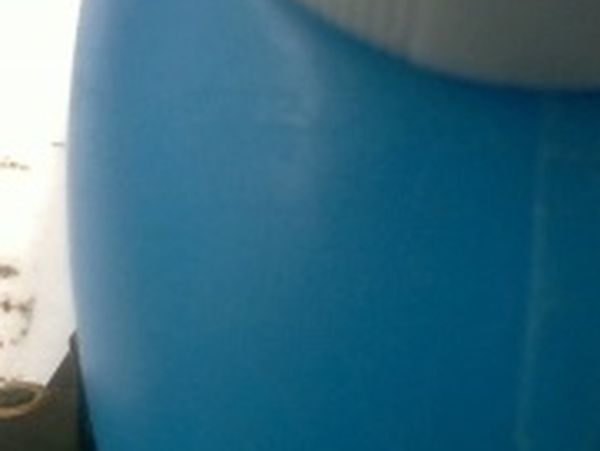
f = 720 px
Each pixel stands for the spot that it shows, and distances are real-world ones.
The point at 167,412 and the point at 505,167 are four centimetres apart.
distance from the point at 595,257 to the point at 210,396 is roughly three centimetres
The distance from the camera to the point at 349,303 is six centimetres.
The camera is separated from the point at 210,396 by six centimetres.
